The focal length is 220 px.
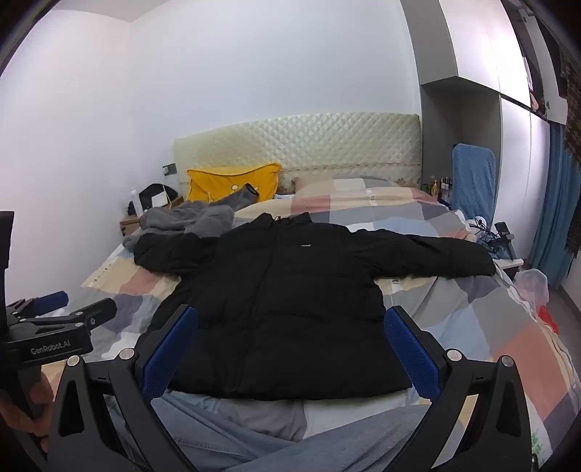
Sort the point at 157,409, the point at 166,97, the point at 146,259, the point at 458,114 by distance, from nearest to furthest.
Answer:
1. the point at 157,409
2. the point at 146,259
3. the point at 458,114
4. the point at 166,97

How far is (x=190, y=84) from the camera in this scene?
1.229m

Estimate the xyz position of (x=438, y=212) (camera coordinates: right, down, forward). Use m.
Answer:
(0.697, -0.137, 0.859)

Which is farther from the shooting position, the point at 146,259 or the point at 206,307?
the point at 146,259

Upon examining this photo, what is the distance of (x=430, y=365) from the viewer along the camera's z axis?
0.061 metres

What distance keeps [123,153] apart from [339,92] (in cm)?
171.0

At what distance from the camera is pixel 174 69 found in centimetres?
116.7

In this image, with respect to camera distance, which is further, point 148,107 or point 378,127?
point 148,107

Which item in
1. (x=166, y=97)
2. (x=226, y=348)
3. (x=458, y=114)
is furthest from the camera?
(x=166, y=97)

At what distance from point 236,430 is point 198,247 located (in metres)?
0.579

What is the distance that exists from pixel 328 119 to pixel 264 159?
484 millimetres

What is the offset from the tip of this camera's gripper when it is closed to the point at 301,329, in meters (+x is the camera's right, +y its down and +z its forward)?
(0.023, 0.123, 0.255)

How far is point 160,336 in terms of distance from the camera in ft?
0.258

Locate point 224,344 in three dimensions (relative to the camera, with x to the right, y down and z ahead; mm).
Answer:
(-119, 191, 373)

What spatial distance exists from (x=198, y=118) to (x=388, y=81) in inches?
53.72

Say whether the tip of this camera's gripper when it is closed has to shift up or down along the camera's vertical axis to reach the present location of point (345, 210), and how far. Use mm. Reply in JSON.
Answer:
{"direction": "up", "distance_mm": 172}

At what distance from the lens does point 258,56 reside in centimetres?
111.2

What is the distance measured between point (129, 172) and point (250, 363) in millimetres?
1864

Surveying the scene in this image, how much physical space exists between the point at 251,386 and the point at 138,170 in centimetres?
197.1

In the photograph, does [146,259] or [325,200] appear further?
[325,200]

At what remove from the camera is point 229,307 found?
0.459 m

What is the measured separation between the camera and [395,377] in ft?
0.884

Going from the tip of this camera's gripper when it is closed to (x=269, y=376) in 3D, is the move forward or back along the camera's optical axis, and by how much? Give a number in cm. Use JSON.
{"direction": "forward", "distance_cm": 16.9}

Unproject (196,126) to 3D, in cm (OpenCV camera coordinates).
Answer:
(-67.8, -84.5, 137.9)

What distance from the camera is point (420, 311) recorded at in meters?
0.421

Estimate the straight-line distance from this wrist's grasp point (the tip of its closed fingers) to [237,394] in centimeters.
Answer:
26.3

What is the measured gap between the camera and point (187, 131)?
140.2 cm
